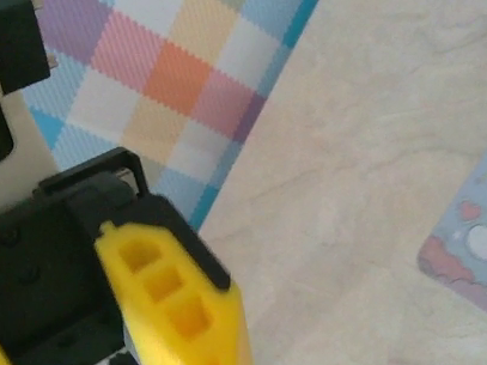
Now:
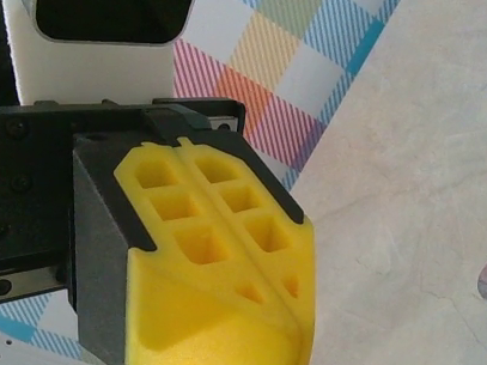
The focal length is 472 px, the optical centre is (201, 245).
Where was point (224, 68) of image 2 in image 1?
[164, 43]
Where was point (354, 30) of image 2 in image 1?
[289, 3]
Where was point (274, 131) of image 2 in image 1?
[215, 104]
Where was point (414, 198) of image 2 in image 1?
[354, 174]
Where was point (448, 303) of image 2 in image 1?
[387, 271]
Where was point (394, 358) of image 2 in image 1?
[342, 322]
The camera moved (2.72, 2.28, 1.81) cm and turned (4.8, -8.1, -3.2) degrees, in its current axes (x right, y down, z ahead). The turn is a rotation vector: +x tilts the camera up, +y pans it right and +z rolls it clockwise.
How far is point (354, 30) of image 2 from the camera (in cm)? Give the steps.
Match in image 1: (289, 3)
Lens distortion: small
Without the rotation = (289, 3) rotated by (-4.8, 8.1, 3.2) degrees = (368, 50)
Parallax in y = 50 - 30 = 20 px
Pixels from centre = 50 - 245 = -195 px
Depth = (focal length × move down - pixels from centre × move ahead) / parallax = (472 × 2.28 - (-195) × 1.81) / 20 = (1076.16 - (-352.95)) / 20 = 1429.11 / 20 = 71.5 cm
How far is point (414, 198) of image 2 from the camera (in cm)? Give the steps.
Match in image 1: (354, 174)
Lens distortion: small
Without the rotation = (354, 174) rotated by (-4.8, 8.1, 3.2) degrees = (433, 222)
Parallax in y = 222 - 198 = 24 px
Pixels from centre = 222 - 245 = -23 px
Depth = (focal length × move down - pixels from centre × move ahead) / parallax = (472 × 2.28 - (-23) × 1.81) / 24 = (1076.16 - (-41.63)) / 24 = 1117.79 / 24 = 46.6 cm
